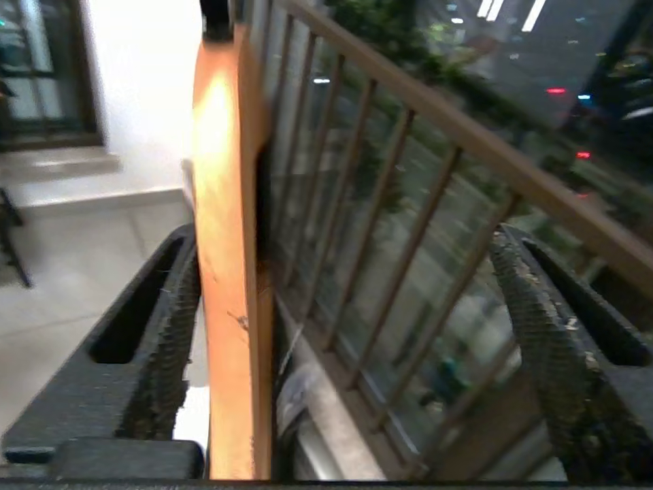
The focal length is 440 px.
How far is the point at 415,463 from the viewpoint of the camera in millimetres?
993

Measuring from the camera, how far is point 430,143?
2.464 ft

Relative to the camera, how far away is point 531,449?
0.691m

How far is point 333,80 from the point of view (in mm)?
948

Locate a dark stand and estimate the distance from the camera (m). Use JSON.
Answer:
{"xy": [4, 231], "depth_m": 1.476}

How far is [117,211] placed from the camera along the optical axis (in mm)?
1925

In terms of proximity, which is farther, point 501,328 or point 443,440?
point 443,440

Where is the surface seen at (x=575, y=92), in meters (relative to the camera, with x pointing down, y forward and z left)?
(-0.186, 0.546, -0.305)

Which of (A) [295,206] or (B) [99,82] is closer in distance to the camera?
(A) [295,206]

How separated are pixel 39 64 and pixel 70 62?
105 millimetres

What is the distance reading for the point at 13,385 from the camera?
1.306 metres

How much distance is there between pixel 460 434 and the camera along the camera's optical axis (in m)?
0.850

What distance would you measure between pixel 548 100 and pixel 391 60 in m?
0.307

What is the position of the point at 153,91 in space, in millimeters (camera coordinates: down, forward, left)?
(-611, 1744, 689)

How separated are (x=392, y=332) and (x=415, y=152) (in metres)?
0.420

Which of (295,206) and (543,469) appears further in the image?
(295,206)

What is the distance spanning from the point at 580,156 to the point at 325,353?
850 mm

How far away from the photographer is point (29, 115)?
171.9 centimetres
